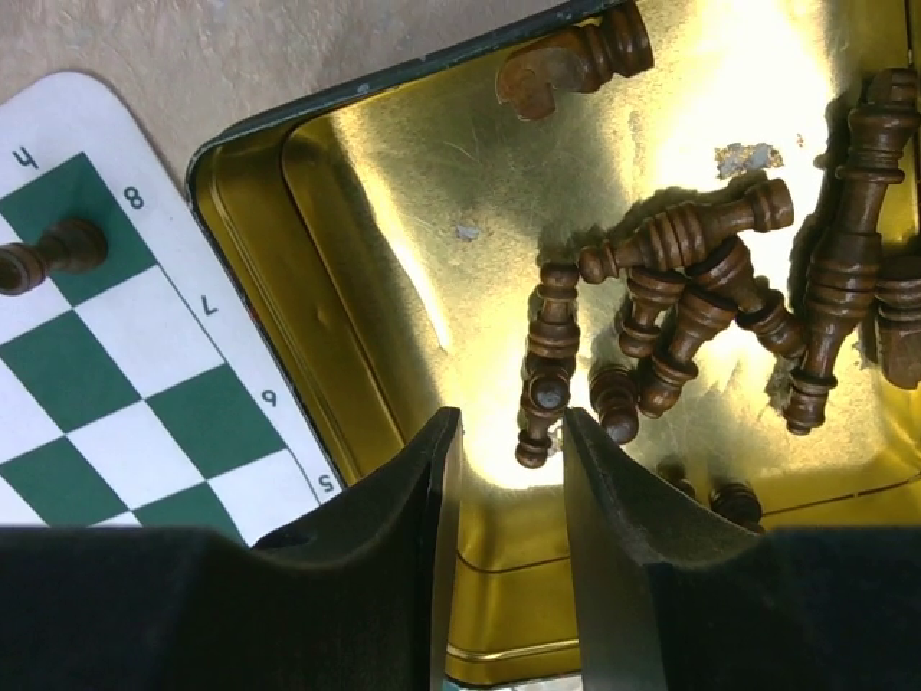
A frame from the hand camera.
jaw tip to the board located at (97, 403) distance: 16.2 cm
